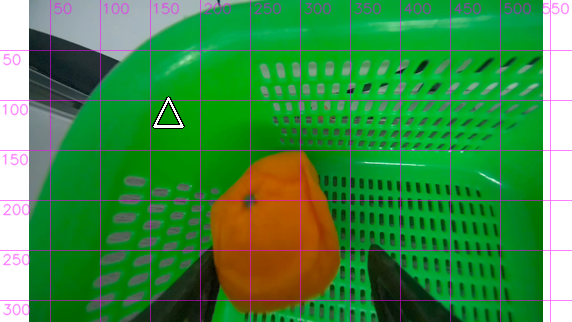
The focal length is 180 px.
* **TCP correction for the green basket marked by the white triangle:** left: 5.4 cm, up: 6.8 cm
